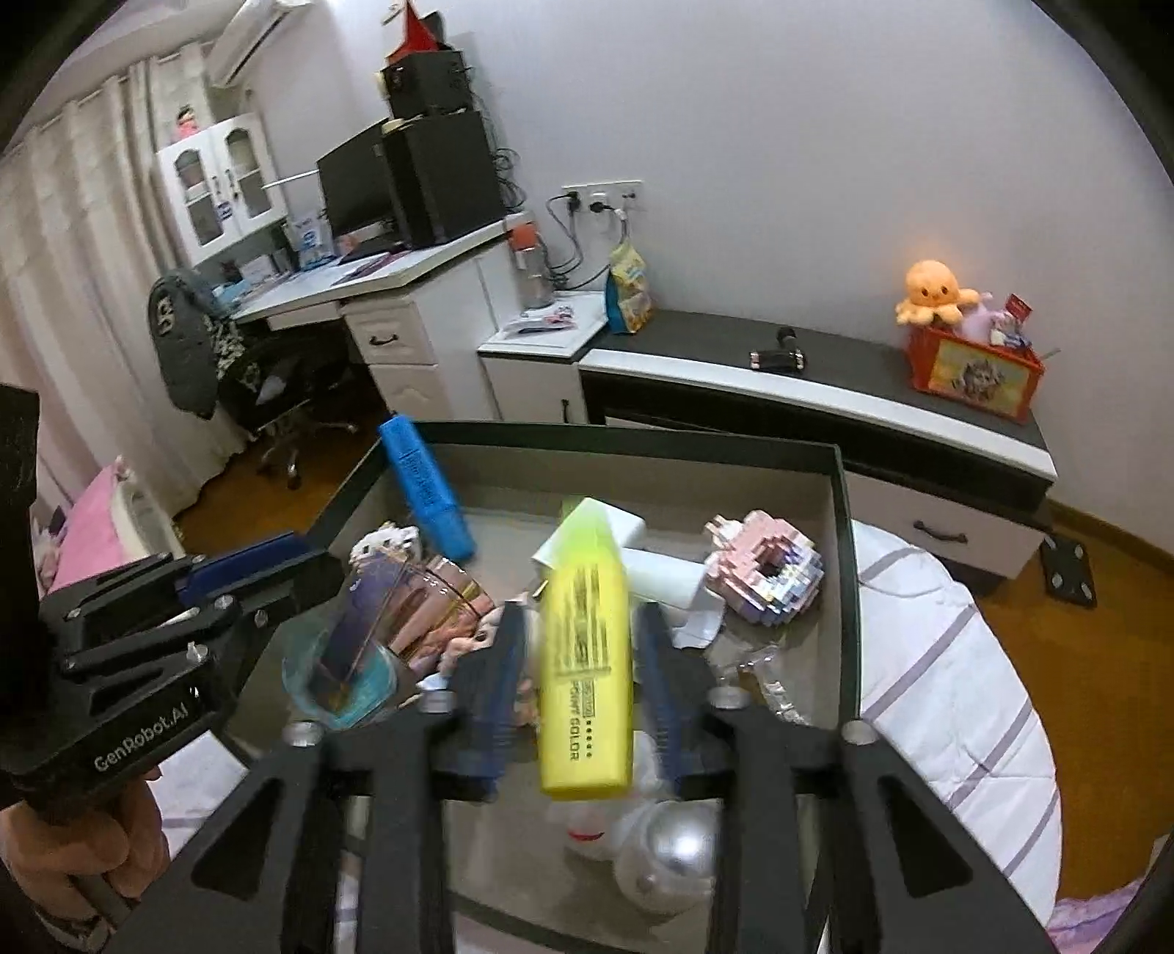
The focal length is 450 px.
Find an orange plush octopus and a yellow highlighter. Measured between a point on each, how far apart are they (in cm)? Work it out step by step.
Orange plush octopus: at (935, 296), depth ≈ 65.6 cm
Yellow highlighter: at (585, 707), depth ≈ 9.0 cm
Offset across the image ≈ 89.5 cm
Depth offset = 65.6 - 9.0 = 56.6 cm
Distance = sqrt(offset across the image^2 + depth offset^2) = sqrt(89.5^2 + 56.6^2) = 105.9 cm
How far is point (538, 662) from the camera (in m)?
0.099
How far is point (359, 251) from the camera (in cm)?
134.2
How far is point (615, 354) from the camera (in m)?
1.061
